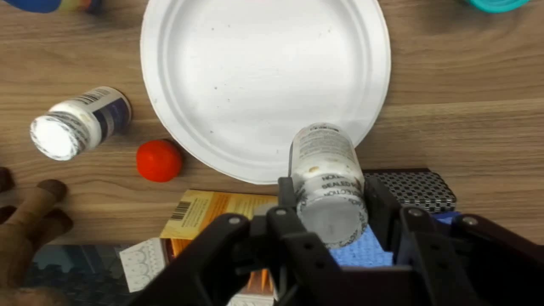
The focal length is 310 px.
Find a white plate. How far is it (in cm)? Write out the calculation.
Location: (255, 72)
Edges: (147, 92), (386, 92)
Span in the image = 386 - 147 = 239 px
Physical span ~ 21.9 cm
Depth = focal length * physical span / span in the image = 310 * 21.9 / 239 = 28.4 cm
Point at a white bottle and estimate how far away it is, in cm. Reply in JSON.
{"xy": [327, 170], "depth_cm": 16.6}
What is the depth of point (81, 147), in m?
0.260
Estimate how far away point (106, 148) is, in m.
0.350
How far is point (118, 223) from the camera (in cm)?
40.0
